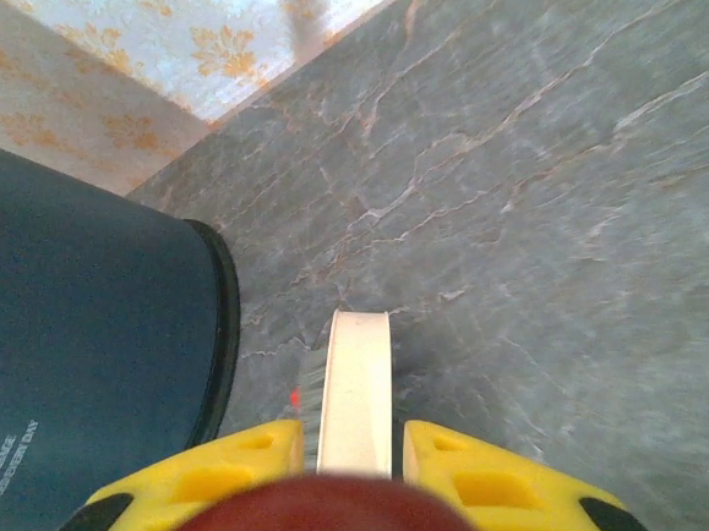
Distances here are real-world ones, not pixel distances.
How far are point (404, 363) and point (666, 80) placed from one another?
0.15 m

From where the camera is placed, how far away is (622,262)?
166 millimetres

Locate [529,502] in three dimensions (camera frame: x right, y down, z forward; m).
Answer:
(0.025, 0.034, 0.068)

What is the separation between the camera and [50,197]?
9.86 inches

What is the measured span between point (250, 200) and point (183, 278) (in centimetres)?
7.8

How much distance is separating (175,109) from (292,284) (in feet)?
0.73

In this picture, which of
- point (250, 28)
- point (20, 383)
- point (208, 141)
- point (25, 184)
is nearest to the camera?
point (20, 383)

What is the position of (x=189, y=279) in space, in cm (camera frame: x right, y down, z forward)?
(-10.1, 0.9, 29.1)

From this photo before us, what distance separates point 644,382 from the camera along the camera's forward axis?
151 millimetres

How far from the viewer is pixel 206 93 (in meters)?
0.39

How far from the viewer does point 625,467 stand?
0.485 feet

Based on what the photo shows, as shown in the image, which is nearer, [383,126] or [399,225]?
[399,225]

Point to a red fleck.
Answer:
[294,399]

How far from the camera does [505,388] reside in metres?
0.18

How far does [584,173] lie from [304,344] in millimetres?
157

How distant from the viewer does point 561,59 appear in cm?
20.7

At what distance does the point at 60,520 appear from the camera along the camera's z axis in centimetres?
24.7

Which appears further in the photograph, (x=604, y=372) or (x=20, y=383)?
(x=20, y=383)
